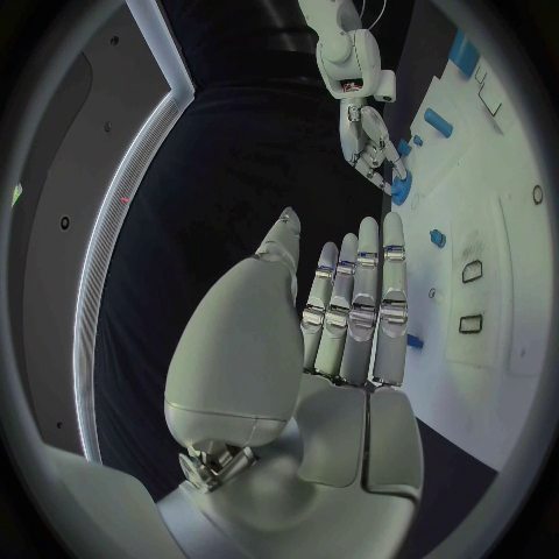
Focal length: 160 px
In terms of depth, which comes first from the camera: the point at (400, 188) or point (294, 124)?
The point at (400, 188).

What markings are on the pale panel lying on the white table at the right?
Dark four-sided outlines

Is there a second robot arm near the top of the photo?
Yes, there is.

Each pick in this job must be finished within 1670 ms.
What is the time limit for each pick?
Each pick must be finished within 1670 ms.

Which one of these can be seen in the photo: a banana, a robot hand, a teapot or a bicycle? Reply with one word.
Hand

